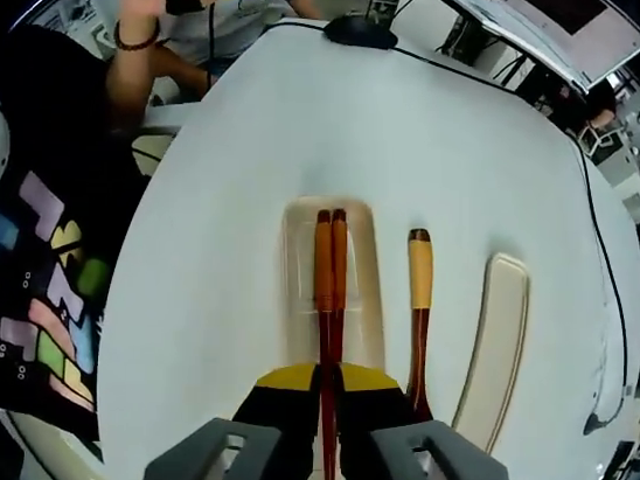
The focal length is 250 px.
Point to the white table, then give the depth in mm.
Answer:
[227, 183], 168 mm

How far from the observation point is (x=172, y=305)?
0.14 metres

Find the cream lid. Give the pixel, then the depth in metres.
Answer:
(498, 336), 0.144 metres

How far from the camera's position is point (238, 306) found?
14.1cm

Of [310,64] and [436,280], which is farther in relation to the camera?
[310,64]

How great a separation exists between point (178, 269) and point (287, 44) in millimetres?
291

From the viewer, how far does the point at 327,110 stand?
19.9 centimetres

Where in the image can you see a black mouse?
(359, 32)

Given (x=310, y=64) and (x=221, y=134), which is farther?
(x=310, y=64)

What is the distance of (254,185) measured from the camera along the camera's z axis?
0.553ft

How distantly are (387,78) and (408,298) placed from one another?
0.23m

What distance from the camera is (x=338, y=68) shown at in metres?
0.23

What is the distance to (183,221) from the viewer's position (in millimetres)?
156

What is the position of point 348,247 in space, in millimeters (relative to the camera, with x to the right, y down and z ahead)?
(18, 4, 156)

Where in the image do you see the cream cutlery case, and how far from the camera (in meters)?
(299, 279), 0.149 meters

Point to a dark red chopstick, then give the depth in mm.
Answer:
(324, 279), 140 mm

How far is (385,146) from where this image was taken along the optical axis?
0.623 ft

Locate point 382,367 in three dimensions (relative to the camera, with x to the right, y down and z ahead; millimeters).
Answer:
(38, 79, 135)

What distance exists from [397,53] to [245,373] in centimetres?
39.3

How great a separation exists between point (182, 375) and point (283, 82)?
0.27m

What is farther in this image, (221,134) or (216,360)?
(221,134)

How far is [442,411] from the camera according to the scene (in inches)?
4.90

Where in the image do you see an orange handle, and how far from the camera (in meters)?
[421,289], 0.147 meters
